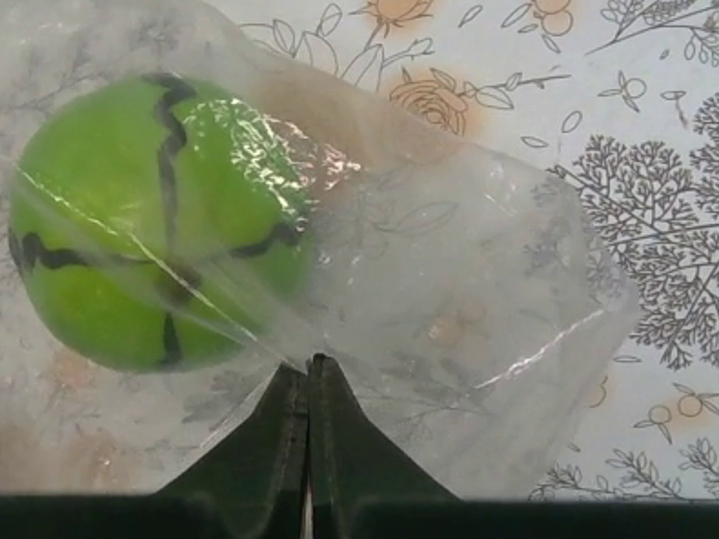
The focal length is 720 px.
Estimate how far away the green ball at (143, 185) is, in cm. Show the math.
True size ≈ 7.8 cm
Opposite edges: (104, 87), (214, 361)
Size in pixels = sqrt((214 - 104)^2 + (361 - 87)^2) = 295 px
Depth = focal length * true size / size in pixels = 720 * 7.8 / 295 = 19.0 cm
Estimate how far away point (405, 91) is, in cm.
22.5
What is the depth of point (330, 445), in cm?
9.7
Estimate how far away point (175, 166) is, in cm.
18.0
